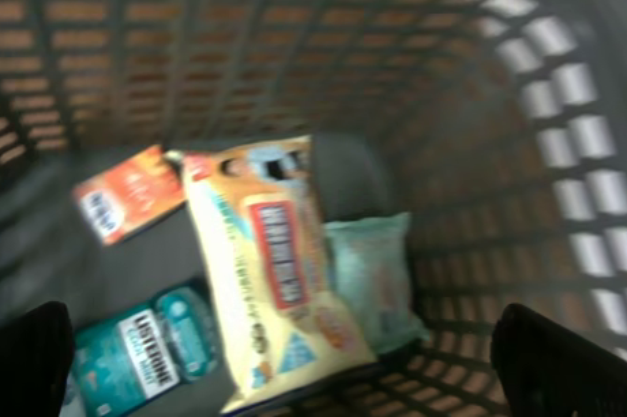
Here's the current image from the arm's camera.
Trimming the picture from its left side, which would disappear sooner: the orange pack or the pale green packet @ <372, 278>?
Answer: the orange pack
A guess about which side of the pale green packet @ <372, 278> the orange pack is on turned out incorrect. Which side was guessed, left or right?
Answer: right
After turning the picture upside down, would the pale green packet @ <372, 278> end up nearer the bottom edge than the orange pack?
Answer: no
